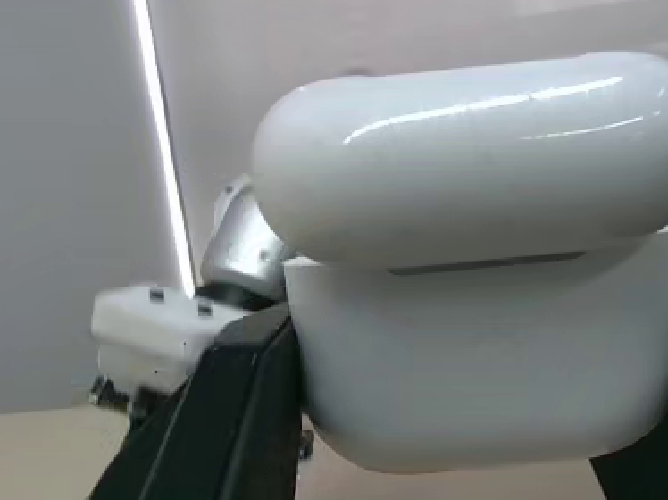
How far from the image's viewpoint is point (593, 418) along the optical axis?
8.4 centimetres

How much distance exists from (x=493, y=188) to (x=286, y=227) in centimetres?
2.3

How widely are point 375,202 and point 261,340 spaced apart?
0.02 m

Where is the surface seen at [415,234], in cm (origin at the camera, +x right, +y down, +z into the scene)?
(0.9, -0.2, 7.5)

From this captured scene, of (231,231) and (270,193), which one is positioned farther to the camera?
(231,231)

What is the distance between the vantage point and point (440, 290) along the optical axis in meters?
0.08

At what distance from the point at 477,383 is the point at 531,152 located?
0.03 m

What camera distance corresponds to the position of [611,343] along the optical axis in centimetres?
8.2

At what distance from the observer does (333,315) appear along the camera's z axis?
8.8 cm

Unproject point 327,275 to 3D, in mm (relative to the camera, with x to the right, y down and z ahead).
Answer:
(-1, 3, 87)

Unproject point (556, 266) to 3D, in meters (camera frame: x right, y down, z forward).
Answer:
(0.027, 0.002, 0.082)

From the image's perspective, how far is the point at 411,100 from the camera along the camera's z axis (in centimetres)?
7.4

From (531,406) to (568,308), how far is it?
1.3 centimetres

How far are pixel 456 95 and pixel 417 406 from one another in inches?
1.52

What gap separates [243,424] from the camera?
69mm

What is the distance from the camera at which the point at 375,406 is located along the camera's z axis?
0.09m

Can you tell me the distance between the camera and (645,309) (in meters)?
0.08

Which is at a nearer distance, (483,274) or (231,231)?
(483,274)

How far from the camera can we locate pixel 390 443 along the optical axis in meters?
0.09

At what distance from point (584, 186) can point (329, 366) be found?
39mm
